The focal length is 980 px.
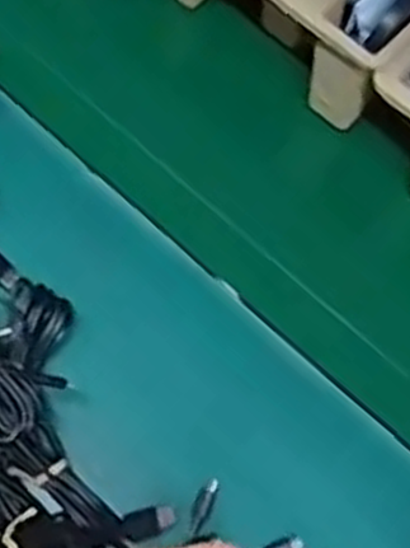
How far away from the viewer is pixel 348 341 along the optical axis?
0.828 m

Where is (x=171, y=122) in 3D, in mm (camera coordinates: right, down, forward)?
(-27, -125, 805)

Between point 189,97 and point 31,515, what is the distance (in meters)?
0.377

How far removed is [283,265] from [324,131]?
137 mm

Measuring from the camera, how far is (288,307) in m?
0.845

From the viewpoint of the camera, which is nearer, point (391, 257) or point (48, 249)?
point (48, 249)

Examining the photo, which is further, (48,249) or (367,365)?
(367,365)

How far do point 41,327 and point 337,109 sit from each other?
24.5 cm

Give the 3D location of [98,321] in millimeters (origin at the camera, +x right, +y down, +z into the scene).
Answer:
(-68, 29, 626)

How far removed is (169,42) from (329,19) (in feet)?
0.684

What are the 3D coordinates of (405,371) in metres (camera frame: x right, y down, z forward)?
(0.160, 0.077, 0.792)

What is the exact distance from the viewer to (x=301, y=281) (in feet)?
2.741

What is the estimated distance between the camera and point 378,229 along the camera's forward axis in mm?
761

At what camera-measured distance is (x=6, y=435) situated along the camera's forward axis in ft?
1.785

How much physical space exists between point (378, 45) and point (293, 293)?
309 mm

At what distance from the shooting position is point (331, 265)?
0.805 m

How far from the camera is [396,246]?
75.4 centimetres

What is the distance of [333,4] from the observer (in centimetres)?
57.3

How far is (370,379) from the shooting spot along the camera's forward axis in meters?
0.819

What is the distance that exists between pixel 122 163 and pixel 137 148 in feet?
0.066
